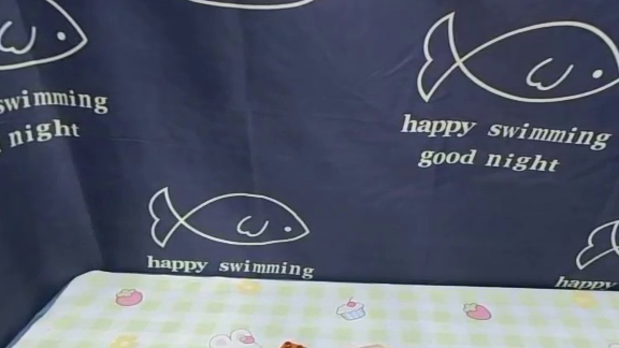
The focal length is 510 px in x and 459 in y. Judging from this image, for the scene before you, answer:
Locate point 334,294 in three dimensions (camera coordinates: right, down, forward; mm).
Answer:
(38, 204, 760)

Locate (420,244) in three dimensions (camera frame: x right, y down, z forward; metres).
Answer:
(0.163, 0.114, 0.722)

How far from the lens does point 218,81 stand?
25.38 inches

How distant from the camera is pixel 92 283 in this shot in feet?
2.632

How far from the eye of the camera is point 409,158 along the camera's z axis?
651 millimetres

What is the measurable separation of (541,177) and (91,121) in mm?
602

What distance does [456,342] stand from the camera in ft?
2.125

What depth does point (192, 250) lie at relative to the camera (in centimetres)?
79.4

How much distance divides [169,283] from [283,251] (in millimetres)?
186

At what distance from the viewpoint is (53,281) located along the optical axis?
2.521 feet

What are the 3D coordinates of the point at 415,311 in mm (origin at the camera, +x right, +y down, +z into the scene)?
(154, 222, 708)

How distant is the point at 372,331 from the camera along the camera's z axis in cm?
67.7

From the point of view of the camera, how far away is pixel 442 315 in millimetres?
700

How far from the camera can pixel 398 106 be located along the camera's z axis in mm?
620

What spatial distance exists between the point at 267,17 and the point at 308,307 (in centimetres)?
43.7
